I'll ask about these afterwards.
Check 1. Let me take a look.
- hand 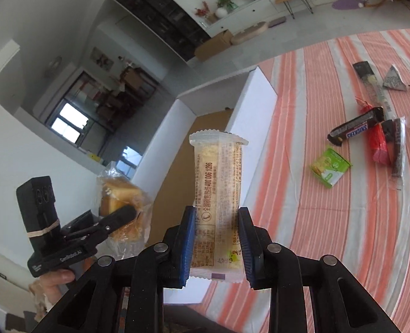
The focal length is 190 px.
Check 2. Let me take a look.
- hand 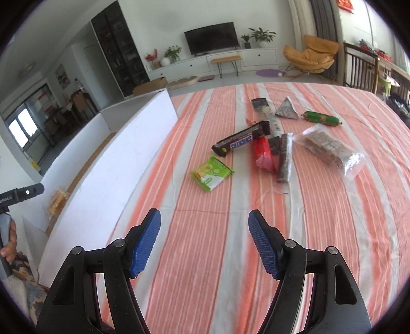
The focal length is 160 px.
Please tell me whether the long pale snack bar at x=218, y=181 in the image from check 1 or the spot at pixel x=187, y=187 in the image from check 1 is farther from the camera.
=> the spot at pixel x=187, y=187 in the image from check 1
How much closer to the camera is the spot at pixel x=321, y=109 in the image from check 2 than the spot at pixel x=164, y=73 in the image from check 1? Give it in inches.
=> 148.1 inches
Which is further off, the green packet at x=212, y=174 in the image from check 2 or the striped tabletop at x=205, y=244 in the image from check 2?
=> the green packet
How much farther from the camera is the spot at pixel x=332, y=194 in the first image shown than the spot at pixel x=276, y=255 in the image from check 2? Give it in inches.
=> 6.5 inches
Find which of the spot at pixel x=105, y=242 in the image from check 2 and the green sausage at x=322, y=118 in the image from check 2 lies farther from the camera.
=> the green sausage at x=322, y=118 in the image from check 2
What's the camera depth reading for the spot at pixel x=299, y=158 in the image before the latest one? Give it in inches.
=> 11.7 inches
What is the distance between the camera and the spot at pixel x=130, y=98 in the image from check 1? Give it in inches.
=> 156.2 inches
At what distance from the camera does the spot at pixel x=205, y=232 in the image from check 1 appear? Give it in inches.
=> 4.5 inches
